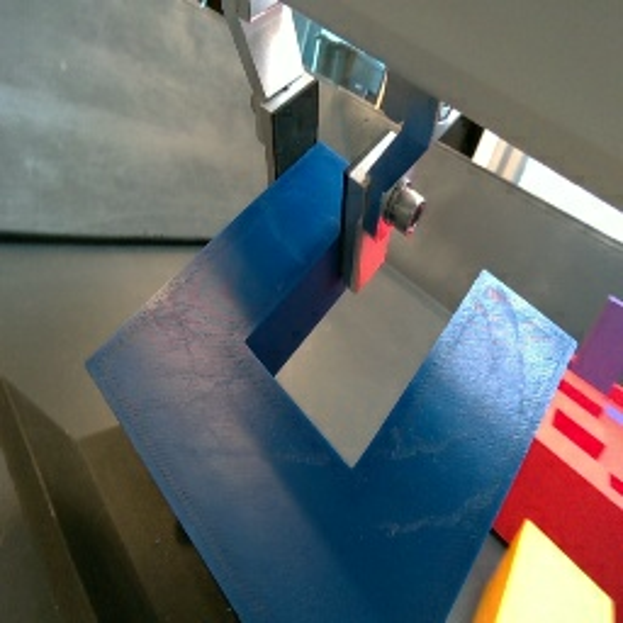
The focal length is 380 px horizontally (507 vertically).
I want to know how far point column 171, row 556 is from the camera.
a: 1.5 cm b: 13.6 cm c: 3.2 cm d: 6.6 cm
b
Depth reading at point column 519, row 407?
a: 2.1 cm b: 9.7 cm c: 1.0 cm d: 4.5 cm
b
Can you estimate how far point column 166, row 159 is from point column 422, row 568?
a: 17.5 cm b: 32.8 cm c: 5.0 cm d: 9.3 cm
b
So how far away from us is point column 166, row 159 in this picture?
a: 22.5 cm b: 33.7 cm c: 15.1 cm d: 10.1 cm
b
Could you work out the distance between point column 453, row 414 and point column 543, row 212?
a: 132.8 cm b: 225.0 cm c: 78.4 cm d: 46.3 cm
d
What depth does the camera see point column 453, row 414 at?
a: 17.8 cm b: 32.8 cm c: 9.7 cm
c
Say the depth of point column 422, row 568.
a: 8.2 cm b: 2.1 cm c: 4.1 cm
a
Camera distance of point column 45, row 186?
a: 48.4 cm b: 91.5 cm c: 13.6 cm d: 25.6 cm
d
